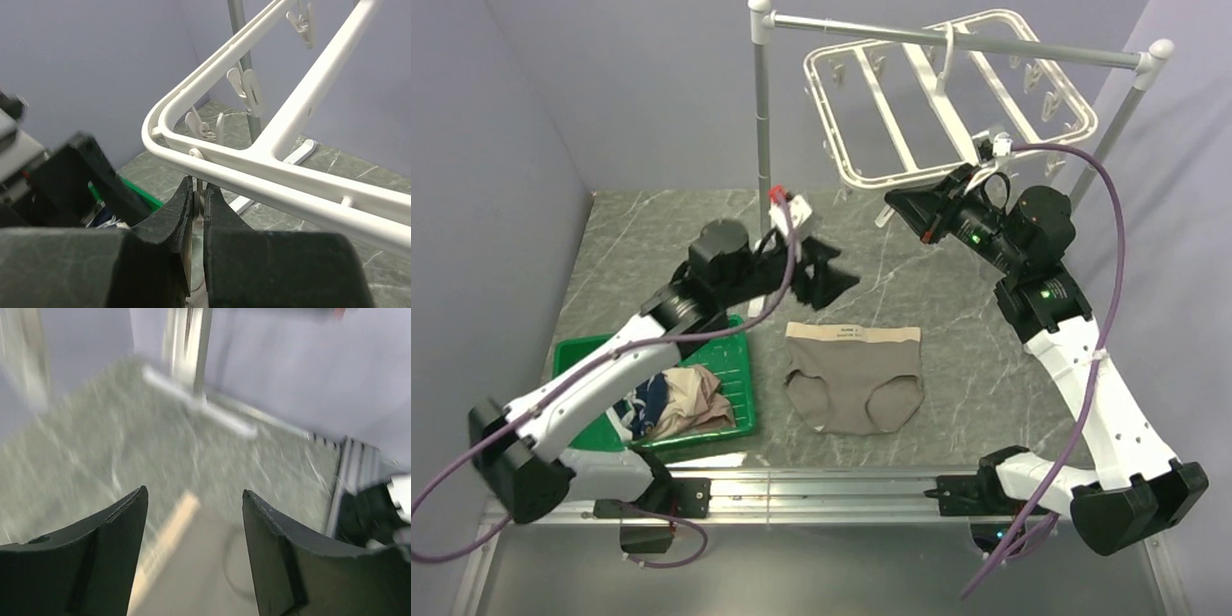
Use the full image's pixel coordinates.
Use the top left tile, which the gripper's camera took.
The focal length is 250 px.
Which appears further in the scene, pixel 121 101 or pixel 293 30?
pixel 121 101

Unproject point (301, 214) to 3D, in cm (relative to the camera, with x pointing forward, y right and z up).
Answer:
(10.0, 3.6, -2.4)

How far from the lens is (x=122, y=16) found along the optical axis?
0.71 meters

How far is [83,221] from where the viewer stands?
0.25 m

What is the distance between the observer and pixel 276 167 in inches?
4.29

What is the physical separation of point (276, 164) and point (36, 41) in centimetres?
73.1

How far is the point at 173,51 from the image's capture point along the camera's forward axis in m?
0.86

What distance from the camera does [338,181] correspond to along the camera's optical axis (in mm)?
96

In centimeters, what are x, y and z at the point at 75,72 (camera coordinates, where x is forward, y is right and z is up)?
(68.9, -37.1, 22.0)

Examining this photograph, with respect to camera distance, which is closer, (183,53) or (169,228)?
(169,228)

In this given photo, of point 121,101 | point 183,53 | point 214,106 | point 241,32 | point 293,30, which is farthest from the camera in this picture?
point 214,106

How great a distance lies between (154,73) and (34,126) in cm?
38.5

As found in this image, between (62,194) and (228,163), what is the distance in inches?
6.79

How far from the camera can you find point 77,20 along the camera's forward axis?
0.65 metres

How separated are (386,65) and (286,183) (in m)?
0.49

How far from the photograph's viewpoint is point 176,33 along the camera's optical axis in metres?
0.84

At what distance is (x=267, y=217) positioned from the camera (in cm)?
59.2
